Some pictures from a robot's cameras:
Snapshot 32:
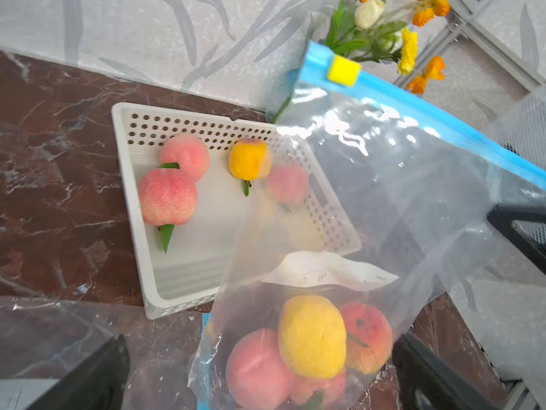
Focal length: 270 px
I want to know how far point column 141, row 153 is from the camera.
40.5cm
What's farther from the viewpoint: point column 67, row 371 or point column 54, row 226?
point column 54, row 226
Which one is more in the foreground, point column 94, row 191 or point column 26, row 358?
point column 26, row 358
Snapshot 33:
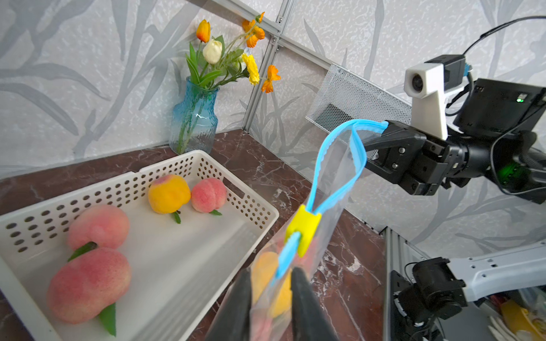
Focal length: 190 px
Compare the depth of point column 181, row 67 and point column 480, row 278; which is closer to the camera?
point column 480, row 278
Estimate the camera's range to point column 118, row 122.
47.3cm
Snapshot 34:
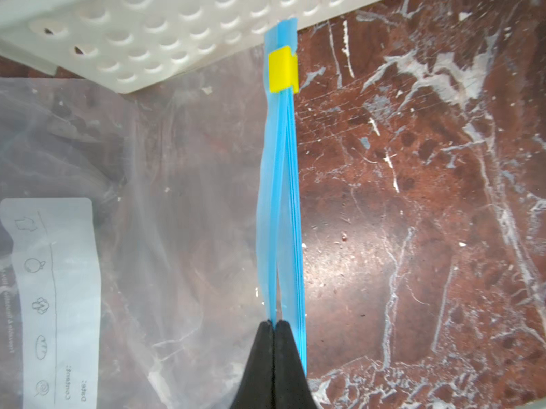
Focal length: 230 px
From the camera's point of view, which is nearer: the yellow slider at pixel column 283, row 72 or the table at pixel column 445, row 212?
the yellow slider
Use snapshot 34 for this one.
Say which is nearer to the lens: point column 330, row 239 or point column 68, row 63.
point column 68, row 63
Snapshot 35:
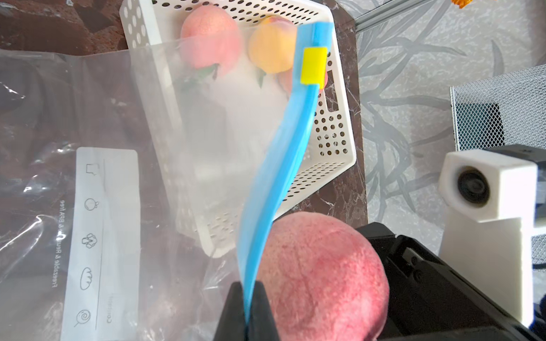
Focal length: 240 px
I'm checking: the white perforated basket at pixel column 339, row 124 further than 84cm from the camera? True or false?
false
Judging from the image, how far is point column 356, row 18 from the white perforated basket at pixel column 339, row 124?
49.6cm
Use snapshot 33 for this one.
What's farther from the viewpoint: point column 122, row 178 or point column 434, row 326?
point column 434, row 326
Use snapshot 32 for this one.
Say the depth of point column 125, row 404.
25.6cm
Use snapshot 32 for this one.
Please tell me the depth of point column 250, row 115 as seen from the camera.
63.3cm
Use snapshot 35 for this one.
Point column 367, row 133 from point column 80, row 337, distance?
78.3cm
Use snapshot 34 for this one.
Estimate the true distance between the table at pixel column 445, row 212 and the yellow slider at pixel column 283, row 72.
15.2cm
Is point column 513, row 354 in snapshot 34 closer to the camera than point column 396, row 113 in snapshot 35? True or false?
true
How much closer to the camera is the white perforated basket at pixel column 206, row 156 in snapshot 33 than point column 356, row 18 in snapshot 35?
28.1cm
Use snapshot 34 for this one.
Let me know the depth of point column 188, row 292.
16.0cm
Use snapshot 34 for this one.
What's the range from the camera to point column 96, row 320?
15.8cm
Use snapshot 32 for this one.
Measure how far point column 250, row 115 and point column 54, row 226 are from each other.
45.1cm
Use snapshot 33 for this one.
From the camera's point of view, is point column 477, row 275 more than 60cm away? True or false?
false
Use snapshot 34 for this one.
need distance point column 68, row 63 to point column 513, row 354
33.5cm
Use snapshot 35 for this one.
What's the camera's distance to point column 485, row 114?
55.2cm
